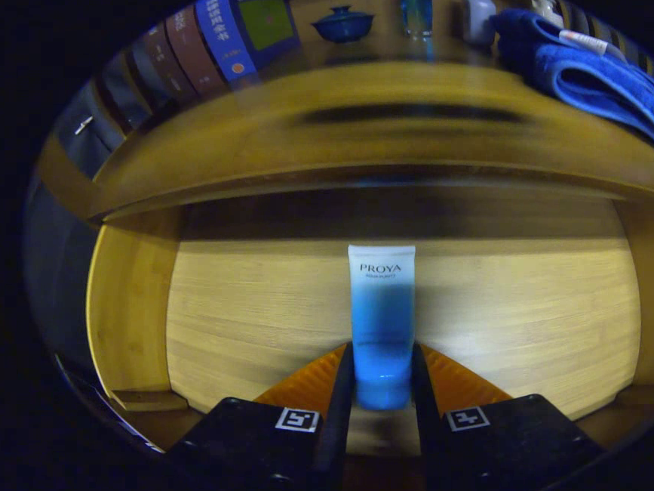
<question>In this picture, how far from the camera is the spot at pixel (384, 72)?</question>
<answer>about 100 mm</answer>
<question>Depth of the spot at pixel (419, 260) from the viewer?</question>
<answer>about 169 mm</answer>
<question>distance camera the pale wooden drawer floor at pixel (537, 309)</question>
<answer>about 126 mm</answer>
